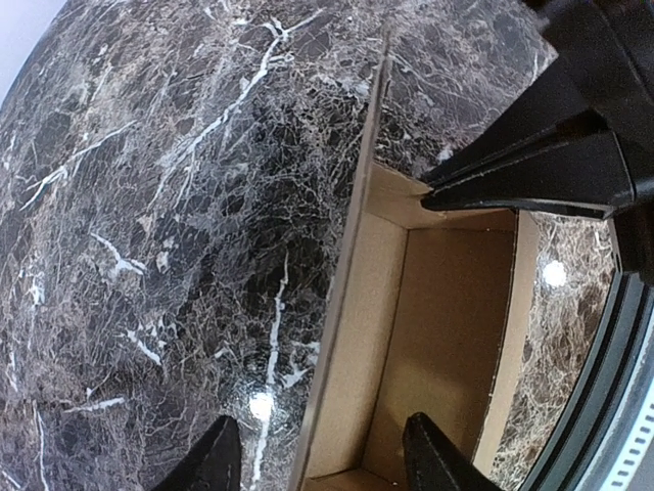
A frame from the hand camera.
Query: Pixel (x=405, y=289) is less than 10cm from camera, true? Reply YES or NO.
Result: NO
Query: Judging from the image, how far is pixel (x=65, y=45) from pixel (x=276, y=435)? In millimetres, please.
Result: 482mm
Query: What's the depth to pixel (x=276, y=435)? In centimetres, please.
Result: 22.6cm
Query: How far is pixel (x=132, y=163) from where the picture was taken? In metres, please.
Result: 0.265m
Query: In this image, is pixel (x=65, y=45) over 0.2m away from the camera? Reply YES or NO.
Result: YES
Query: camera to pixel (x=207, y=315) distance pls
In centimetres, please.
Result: 24.1cm
